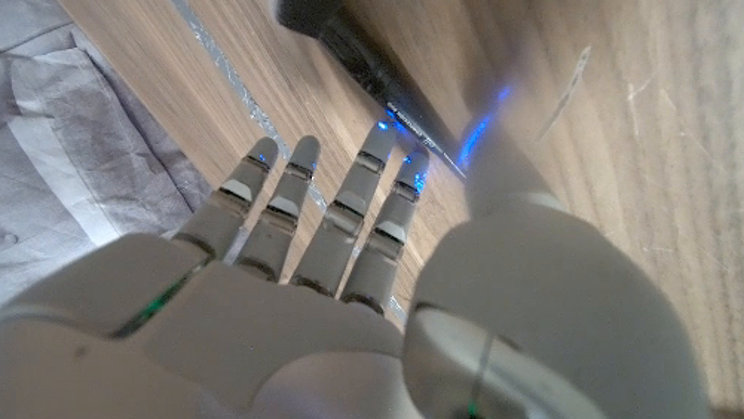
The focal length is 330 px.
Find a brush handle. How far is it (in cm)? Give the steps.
Location: (379, 76)
Edge pixels: (328, 22), (454, 155)
Apparent span = √((454 - 328)² + (155 - 22)²) = 183 px
Physical span ≈ 8.3 cm
Depth = focal length · physical span / apparent span = 330 · 8.3 / 183 = 15.0 cm
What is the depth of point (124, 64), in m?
0.383
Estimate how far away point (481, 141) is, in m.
0.149
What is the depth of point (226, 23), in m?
0.211
